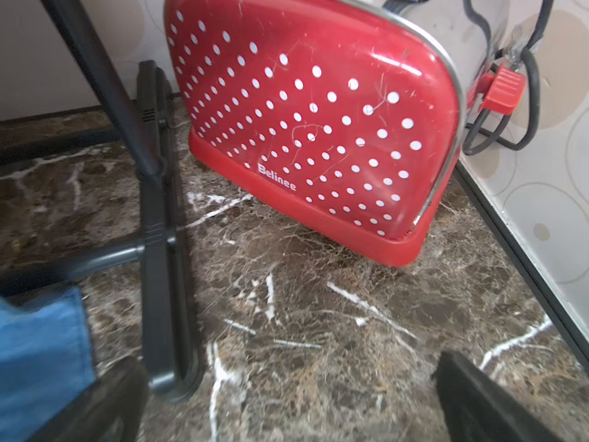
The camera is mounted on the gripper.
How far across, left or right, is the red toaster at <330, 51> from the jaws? 21 mm to the right
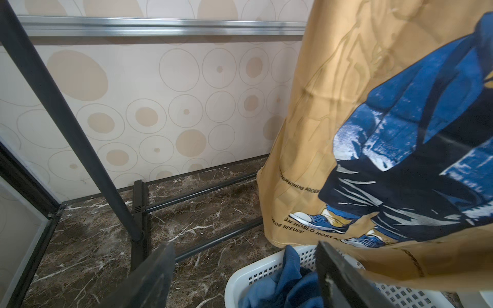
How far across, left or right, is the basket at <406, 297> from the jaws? 306 mm to the right
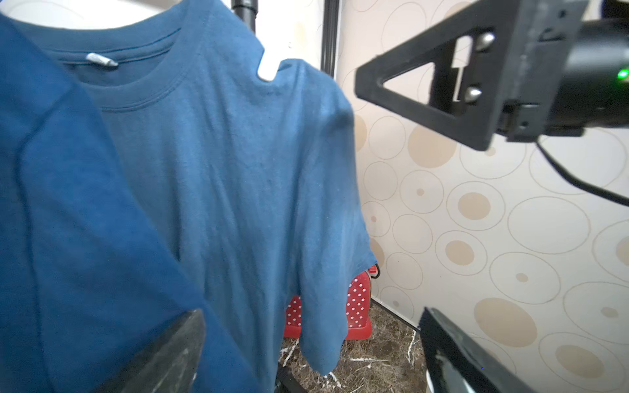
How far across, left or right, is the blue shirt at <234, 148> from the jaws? 73 mm to the left
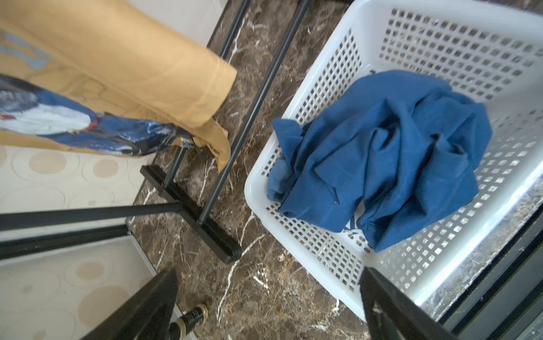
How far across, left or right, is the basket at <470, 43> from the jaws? 242 mm to the right
